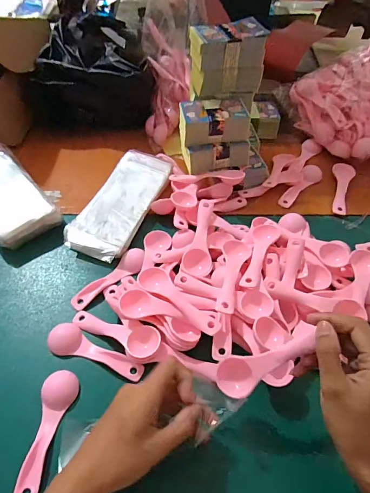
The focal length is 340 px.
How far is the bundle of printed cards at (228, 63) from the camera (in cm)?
49.8
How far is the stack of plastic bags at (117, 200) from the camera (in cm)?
49.4
